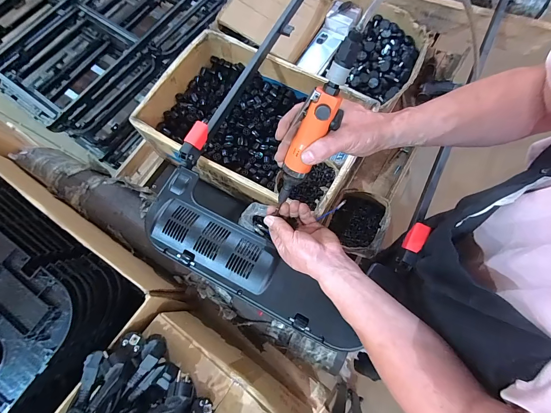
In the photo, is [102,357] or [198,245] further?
[198,245]

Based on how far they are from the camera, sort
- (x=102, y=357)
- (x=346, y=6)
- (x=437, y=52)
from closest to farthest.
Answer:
1. (x=102, y=357)
2. (x=346, y=6)
3. (x=437, y=52)

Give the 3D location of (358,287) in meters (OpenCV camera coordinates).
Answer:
(0.121, 0.118, 0.430)

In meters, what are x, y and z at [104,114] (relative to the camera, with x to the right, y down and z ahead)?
(-0.749, -0.403, 1.285)

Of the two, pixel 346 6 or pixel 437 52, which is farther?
pixel 437 52

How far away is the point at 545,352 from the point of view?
9.01 inches

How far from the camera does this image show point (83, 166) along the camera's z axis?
69.6 cm

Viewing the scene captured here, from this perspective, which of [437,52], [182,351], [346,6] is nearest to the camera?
[182,351]

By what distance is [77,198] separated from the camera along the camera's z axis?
65.0 cm

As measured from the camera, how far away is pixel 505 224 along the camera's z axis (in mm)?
315

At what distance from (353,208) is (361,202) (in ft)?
0.09

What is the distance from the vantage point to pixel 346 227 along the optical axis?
78.2 centimetres

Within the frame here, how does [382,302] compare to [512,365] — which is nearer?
[512,365]

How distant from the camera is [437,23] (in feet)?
2.89

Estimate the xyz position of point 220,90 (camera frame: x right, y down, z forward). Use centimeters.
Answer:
(-15.6, -33.2, 84.1)

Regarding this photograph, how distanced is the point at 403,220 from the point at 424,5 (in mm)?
1008

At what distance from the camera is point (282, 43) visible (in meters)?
0.86

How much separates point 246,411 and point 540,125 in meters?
0.60

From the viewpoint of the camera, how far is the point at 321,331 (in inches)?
19.82

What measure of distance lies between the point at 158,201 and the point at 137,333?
24.1 cm

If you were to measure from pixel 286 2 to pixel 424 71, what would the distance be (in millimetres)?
490

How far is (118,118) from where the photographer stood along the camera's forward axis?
5.882 ft

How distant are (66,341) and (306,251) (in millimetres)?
397
